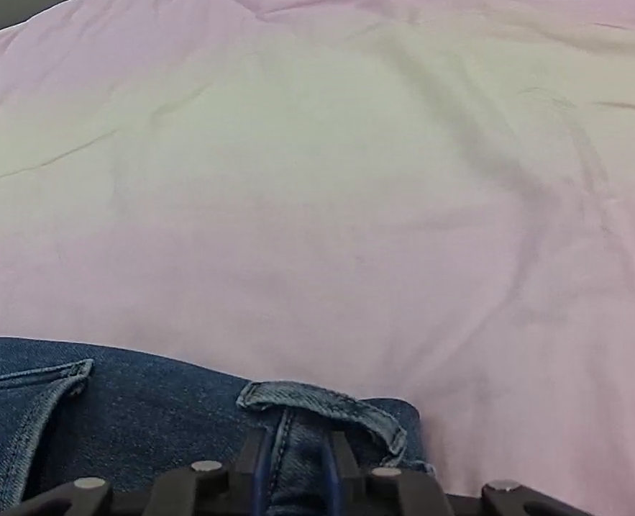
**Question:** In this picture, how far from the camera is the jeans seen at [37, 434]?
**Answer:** ~16.0 centimetres

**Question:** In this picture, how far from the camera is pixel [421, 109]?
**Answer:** ~33.4 centimetres

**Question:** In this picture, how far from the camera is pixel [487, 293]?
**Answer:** ~22.9 centimetres

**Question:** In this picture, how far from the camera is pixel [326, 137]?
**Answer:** ~33.1 centimetres

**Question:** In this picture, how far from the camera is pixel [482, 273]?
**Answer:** ~23.7 centimetres

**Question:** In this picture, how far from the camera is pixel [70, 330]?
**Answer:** ~25.8 centimetres

